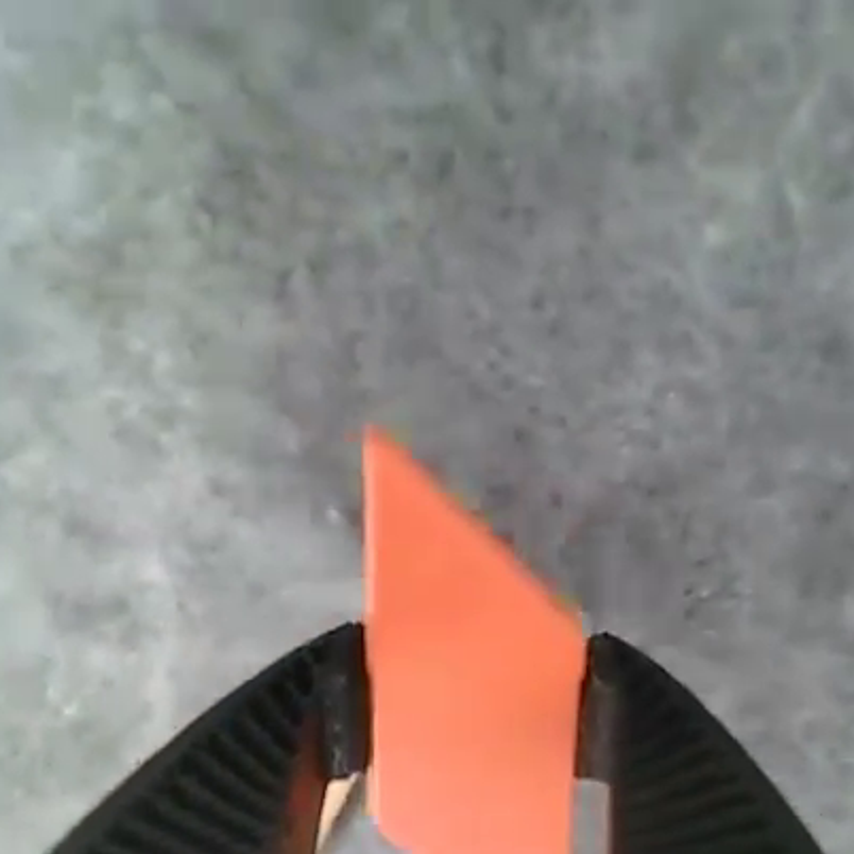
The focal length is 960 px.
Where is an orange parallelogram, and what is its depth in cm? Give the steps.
Location: (476, 653)
Opposite edges: (373, 696), (579, 694)
Span in pixels = √((579 − 373)² + (696 − 694)²) = 206 px
Actual span ≈ 2.5 cm
Depth = focal length × actual span ÷ span in pixels = 960 × 2.5 ÷ 206 = 11.7 cm
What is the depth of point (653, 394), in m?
0.122
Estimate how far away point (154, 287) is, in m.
0.121
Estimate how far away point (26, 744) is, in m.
0.154
